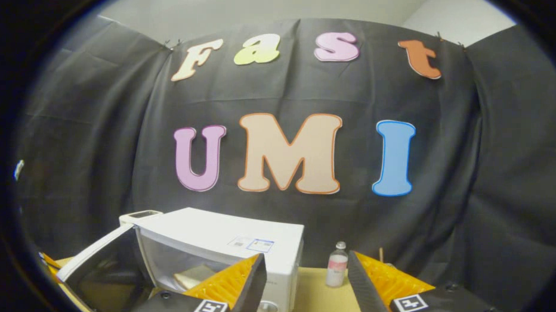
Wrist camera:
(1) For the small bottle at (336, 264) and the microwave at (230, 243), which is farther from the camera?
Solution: the small bottle
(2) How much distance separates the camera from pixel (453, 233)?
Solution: 50.7 cm
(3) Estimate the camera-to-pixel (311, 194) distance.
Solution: 65.9 cm
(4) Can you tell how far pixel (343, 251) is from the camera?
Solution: 50.9 cm
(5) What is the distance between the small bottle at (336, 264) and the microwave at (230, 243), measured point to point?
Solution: 35.7 cm
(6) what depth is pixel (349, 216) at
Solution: 62.2 cm
